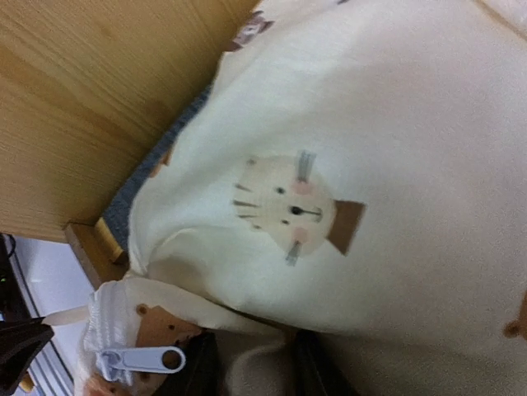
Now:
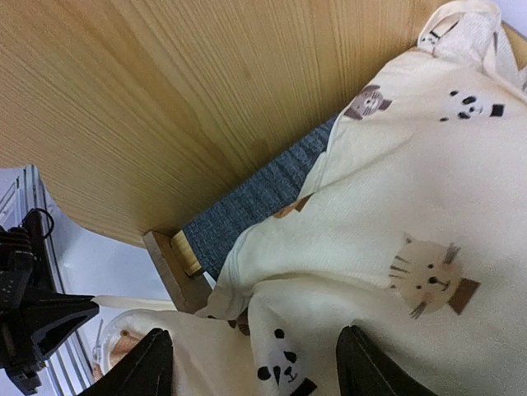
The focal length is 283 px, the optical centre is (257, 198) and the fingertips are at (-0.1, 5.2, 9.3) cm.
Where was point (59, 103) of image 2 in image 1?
out of view
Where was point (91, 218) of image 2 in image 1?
[2, 219]
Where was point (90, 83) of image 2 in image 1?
out of view
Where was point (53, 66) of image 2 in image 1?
out of view
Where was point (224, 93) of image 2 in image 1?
[87, 57]
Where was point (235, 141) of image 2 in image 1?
[123, 107]
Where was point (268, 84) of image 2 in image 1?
[137, 38]
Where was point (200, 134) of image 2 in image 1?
[77, 106]
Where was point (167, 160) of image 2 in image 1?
[54, 142]
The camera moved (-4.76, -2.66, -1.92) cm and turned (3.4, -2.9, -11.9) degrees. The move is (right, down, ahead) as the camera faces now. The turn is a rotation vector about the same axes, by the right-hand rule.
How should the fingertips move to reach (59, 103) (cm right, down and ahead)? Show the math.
Match in image 1: out of view, so can't triangulate
Depth ≈ 9.1 cm
Right of the camera ≈ -8.1 cm
Down from the camera ≈ -3.9 cm
Offset = (right, down, depth) - fingertips = (-8.1, -3.9, 9.1) - (-0.1, 5.2, 9.3) = (-8.0, -9.1, -0.2) cm
Would the fingertips close on that exact spot? no
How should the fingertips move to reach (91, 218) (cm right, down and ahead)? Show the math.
Match in image 1: (2, 219)
Lens distortion: too large to triangulate
Depth ≈ 15.0 cm
Right of the camera ≈ -10.0 cm
Down from the camera ≈ 1.2 cm
Offset = (right, down, depth) - fingertips = (-10.0, 1.2, 15.0) - (-0.1, 5.2, 9.3) = (-9.9, -4.0, 5.7) cm
Would the fingertips close on that exact spot? no
